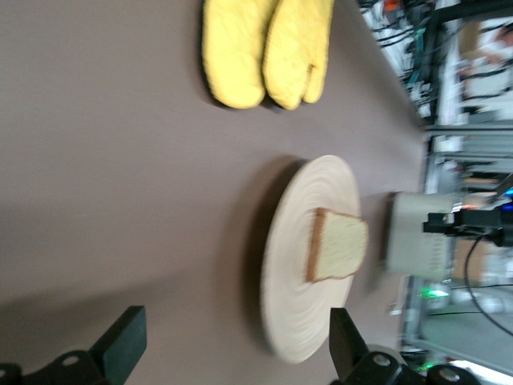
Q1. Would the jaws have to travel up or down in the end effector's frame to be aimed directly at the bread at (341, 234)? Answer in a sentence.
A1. Move the gripper down.

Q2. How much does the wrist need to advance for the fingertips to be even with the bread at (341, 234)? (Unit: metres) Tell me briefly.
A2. Close to 0.350 meters.

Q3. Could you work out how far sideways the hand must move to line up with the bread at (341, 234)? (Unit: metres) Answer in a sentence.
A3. It's 0.146 meters right.

